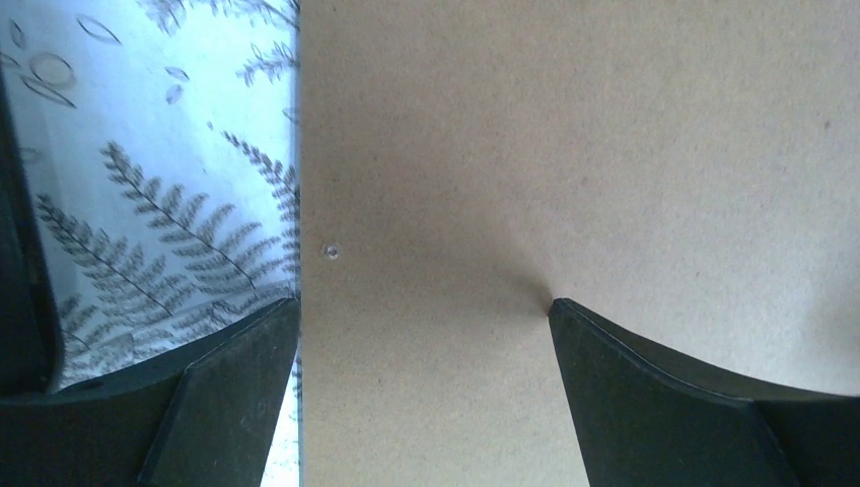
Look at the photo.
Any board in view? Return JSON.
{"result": true}
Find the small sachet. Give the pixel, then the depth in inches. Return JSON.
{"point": null, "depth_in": null}
